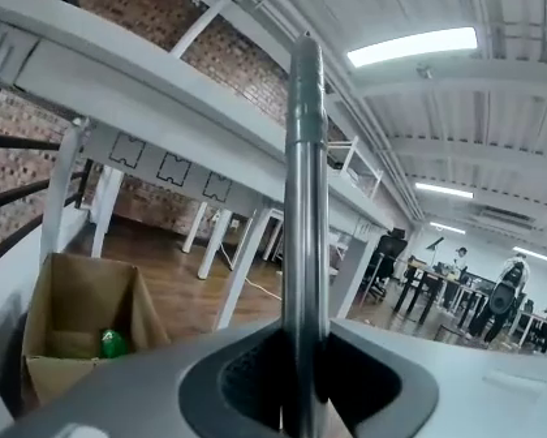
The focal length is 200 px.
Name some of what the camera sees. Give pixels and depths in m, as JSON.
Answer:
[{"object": "pole", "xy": [302, 197], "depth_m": 0.088}]

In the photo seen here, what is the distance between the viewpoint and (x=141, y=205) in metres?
1.645

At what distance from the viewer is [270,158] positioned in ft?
0.759

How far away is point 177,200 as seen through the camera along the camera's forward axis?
6.031ft

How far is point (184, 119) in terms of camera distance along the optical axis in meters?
0.174

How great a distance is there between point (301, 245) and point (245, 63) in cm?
238.1

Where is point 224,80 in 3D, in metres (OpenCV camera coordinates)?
(-0.511, -1.361, 1.725)

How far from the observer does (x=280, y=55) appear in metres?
1.933

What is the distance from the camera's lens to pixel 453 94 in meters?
1.628

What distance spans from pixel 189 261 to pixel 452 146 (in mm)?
4099

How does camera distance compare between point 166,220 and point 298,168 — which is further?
point 166,220

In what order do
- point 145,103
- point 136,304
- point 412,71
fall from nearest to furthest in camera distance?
point 145,103 → point 136,304 → point 412,71

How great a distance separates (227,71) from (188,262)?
1.828 m

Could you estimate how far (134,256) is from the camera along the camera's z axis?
1.224 m

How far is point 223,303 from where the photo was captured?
825mm

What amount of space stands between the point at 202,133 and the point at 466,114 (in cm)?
339.0

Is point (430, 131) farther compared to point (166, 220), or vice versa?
point (430, 131)

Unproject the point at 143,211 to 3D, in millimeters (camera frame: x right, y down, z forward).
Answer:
(-1186, -73, 1671)
